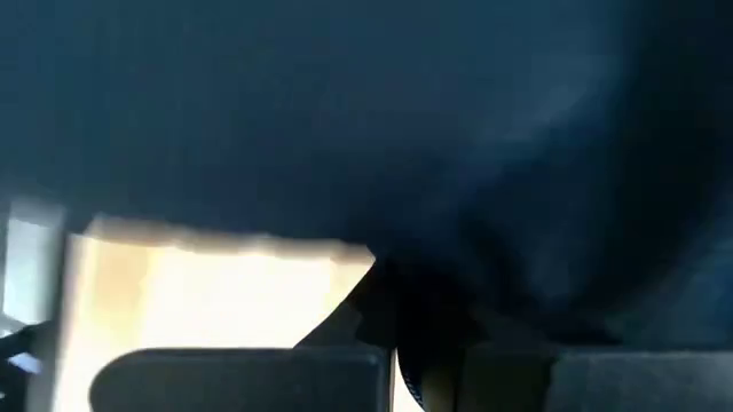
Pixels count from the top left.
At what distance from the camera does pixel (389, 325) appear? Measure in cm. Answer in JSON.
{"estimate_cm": 6.5}

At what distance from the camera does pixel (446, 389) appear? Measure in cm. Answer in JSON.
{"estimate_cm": 6.8}

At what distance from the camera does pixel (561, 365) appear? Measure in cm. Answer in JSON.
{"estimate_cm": 3.5}

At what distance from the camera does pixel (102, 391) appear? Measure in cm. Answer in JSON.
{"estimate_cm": 3.6}

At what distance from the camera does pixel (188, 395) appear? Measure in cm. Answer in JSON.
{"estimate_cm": 3.6}

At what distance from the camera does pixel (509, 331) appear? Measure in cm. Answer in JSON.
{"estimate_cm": 6.2}

